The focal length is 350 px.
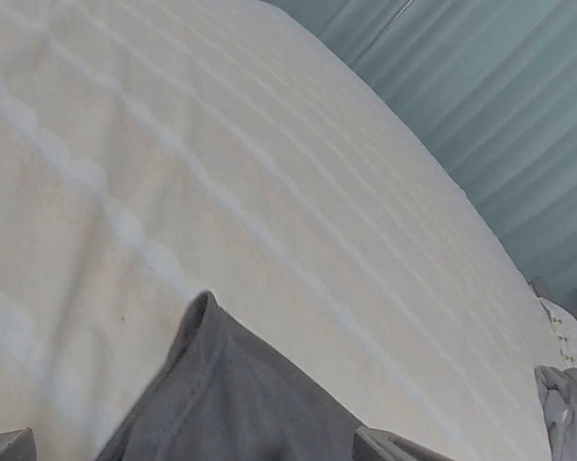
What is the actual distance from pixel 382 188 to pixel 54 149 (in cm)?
40.6

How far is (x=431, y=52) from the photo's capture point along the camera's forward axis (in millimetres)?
1359

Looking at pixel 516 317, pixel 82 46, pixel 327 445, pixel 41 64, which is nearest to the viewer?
pixel 327 445

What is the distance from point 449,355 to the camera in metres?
0.330

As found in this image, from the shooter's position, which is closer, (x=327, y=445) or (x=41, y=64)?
(x=327, y=445)

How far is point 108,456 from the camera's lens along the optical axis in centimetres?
8.9

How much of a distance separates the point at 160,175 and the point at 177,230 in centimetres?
3.8

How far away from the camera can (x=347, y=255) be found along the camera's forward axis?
0.952 feet

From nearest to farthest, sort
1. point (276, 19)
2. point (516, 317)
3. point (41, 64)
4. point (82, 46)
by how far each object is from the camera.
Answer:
1. point (41, 64)
2. point (82, 46)
3. point (516, 317)
4. point (276, 19)

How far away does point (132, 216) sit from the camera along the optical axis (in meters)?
0.159

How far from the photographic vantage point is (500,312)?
0.608 meters

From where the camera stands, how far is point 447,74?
1378 millimetres

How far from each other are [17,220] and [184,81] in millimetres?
215

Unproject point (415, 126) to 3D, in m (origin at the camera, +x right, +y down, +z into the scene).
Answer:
(0.557, -0.447, 1.513)

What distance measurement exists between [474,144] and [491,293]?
105.4 centimetres

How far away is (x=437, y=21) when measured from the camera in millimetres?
1300

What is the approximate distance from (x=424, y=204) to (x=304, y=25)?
120.9cm

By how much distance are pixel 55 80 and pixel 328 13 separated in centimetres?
151.4

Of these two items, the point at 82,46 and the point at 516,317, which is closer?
the point at 82,46

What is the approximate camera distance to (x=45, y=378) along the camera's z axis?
3.57 inches

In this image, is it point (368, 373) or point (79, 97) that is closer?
point (79, 97)

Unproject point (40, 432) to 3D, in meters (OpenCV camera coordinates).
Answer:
(-0.075, 0.064, 0.080)

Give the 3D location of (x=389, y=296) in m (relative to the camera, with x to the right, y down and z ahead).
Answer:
(0.088, 0.055, 0.303)
